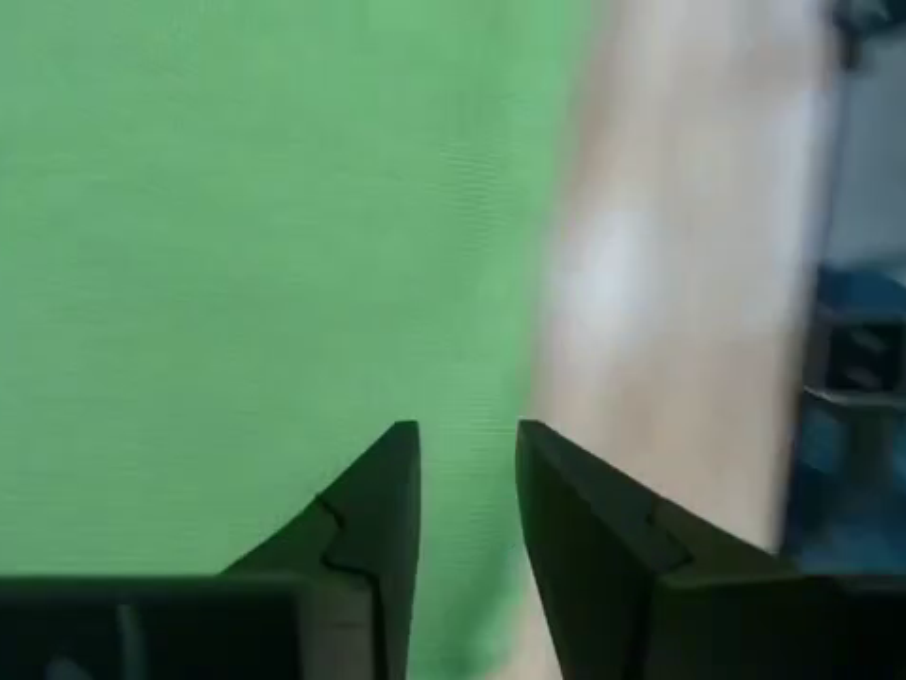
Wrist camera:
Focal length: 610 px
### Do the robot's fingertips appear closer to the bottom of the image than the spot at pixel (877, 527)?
No.

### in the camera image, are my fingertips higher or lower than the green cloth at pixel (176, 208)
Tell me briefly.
The fingertips are lower in the camera image.

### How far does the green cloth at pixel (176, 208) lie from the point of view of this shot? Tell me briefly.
About 142 millimeters from the camera.

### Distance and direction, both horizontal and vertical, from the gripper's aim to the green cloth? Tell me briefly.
Go 66 millimeters left and 37 millimeters up.

